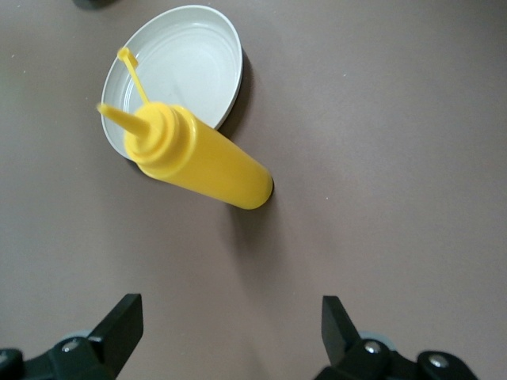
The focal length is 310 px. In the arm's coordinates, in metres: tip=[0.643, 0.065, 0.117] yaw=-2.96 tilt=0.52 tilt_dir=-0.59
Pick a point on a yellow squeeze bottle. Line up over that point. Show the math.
Yellow squeeze bottle: pixel (178, 150)
Where the gripper would land: (294, 287)
Error right in the image ≈ -0.027 m
Error up in the image ≈ 0.084 m
Image right, in the arm's axes = (cos(yaw), sin(yaw)) = (cos(-2.96), sin(-2.96)) = (-0.984, -0.181)
Image up, in the arm's axes = (-sin(yaw), cos(yaw)) = (0.181, -0.984)
Move = error right × image right + error up × image up = -0.027 × (-0.984, -0.181) + 0.084 × (0.181, -0.984) = (0.042, -0.078) m
New position = tip + move = (0.643, 0.065) + (0.042, -0.078) = (0.685, -0.013) m
Length of the move = √(0.042² + (-0.078)²) = 0.089 m
Lined up already (within 0.02 m)? 0.089 ≥ 0.02, so no
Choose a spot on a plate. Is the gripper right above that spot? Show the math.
Plate: pixel (185, 49)
Where the gripper would land: (294, 287)
Error right in the image ≈ -0.123 m
Error up in the image ≈ 0.281 m
Image right, in the arm's axes = (cos(yaw), sin(yaw)) = (cos(-2.96), sin(-2.96)) = (-0.984, -0.181)
Image up, in the arm's axes = (-sin(yaw), cos(yaw)) = (0.181, -0.984)
Move = error right × image right + error up × image up = -0.123 × (-0.984, -0.181) + 0.281 × (0.181, -0.984) = (0.172, -0.254) m
New position = tip + move = (0.643, 0.065) + (0.172, -0.254) = (0.815, -0.189) m
Length of the move = √(0.172² + (-0.254)²) = 0.307 m
Lined up (within 0.02 m)? 0.307 ≥ 0.02, so no
